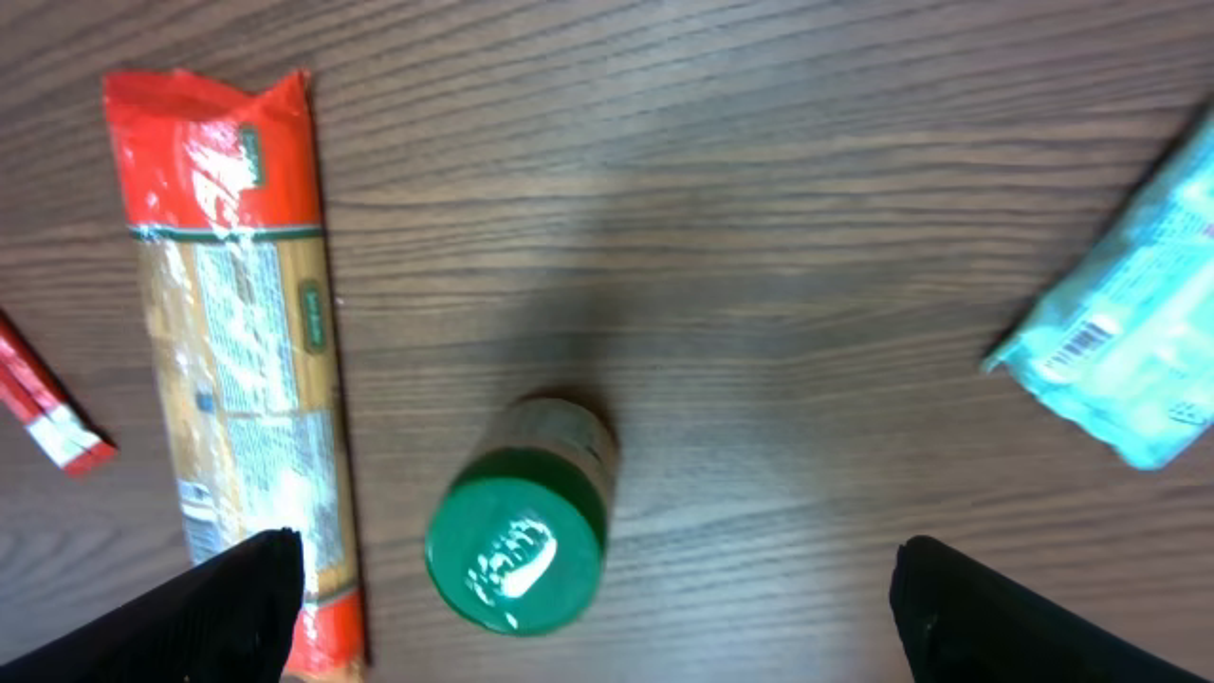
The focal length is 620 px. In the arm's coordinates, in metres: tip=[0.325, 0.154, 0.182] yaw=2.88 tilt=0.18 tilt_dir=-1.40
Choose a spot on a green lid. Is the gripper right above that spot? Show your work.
Green lid: pixel (516, 537)
Spot straight below the gripper: (637, 309)
Gap right in the picture ≈ -0.037 m
Gap up in the picture ≈ -0.061 m
Picture right, in the arm's axes = (cos(yaw), sin(yaw)) = (cos(2.88), sin(2.88)) = (-0.966, 0.259)
Picture up, in the arm's axes = (-sin(yaw), cos(yaw)) = (-0.259, -0.966)
Move = gap right × picture right + gap up × picture up = -0.037 × (-0.966, 0.259) + (-0.061) × (-0.259, -0.966) = (0.052, 0.049) m
Goal = tip + move = (0.325, 0.154) + (0.052, 0.049) = (0.377, 0.203) m
Distance to move = √(0.052² + 0.049²) = 0.071 m
Lined up (within 0.02 m)? 0.071 ≥ 0.02, so no
